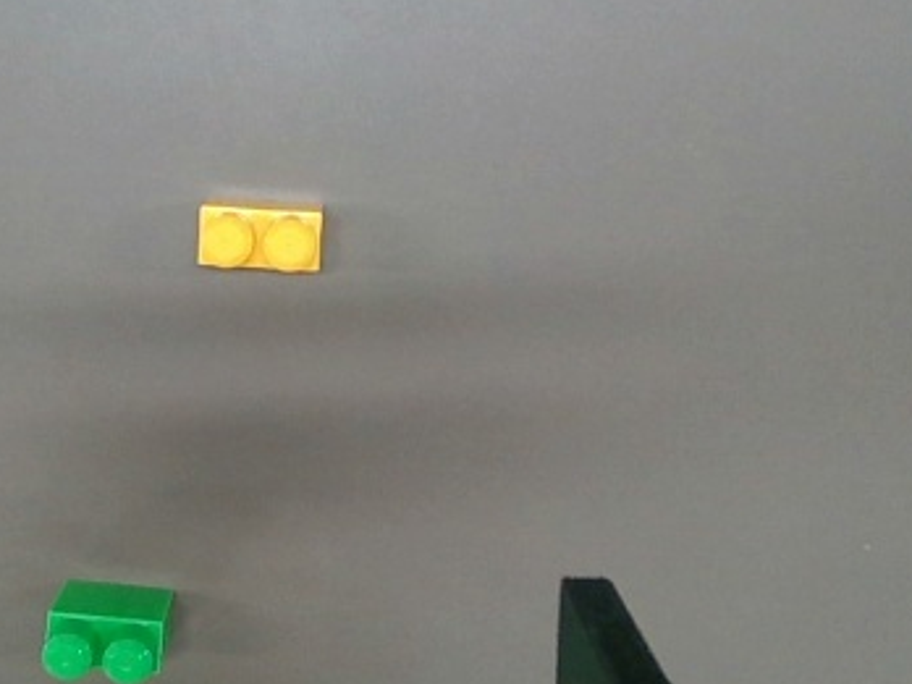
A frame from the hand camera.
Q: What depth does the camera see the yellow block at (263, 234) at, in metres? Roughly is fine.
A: ~0.52 metres
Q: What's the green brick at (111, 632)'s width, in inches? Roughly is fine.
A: ~3 inches
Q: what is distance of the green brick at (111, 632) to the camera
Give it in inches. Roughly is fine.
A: ~22 inches
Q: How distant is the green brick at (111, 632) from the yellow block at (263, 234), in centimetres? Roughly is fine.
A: ~23 centimetres
